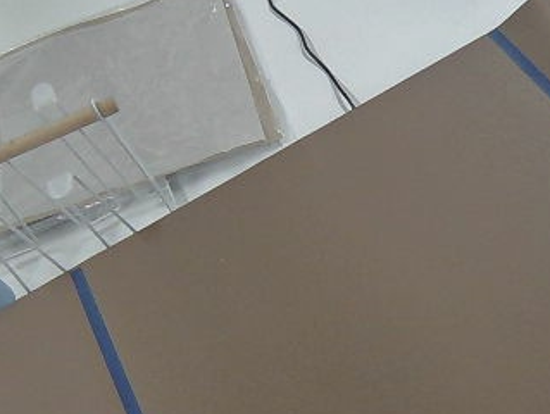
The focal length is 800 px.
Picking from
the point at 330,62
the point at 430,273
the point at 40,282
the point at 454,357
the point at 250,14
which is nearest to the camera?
the point at 454,357

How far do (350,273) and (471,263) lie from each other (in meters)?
0.090

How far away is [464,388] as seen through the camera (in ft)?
1.710

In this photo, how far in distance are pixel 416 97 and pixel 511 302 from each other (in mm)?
205

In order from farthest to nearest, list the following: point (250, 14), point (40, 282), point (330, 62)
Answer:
point (250, 14) > point (330, 62) > point (40, 282)

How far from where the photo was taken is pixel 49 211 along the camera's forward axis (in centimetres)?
82.4

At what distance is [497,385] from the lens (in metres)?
0.516

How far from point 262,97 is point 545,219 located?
0.372 m

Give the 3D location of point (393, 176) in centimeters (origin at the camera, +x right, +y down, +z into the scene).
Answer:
(9.4, -2.4, 63.0)

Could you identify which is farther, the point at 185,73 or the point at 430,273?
the point at 185,73

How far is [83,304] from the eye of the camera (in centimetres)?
64.7

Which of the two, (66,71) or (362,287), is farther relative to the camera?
(66,71)

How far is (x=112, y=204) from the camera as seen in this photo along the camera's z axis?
82.3 cm

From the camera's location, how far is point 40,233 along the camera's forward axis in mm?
833

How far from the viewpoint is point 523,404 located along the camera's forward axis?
1.652ft

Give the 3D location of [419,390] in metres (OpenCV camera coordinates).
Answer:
(0.097, 0.124, 0.529)

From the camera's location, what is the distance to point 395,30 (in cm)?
86.3

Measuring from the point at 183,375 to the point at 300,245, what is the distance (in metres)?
0.129

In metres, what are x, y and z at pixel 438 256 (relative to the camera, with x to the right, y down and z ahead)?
(0.120, 0.036, 0.581)

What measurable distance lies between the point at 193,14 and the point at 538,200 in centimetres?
51.0

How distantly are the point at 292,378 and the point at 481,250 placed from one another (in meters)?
0.165

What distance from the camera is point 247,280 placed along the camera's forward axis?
24.26 inches

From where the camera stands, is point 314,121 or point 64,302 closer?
point 64,302
